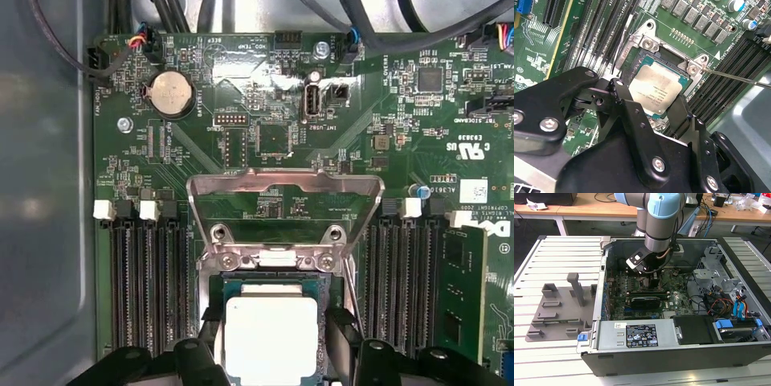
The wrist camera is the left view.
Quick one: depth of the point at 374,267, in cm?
15.5 centimetres

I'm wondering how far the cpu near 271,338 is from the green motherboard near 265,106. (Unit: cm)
11.0 centimetres

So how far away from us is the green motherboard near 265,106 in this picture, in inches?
6.1 inches

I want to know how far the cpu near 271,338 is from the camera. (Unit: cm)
14.7 centimetres

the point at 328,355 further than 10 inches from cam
no

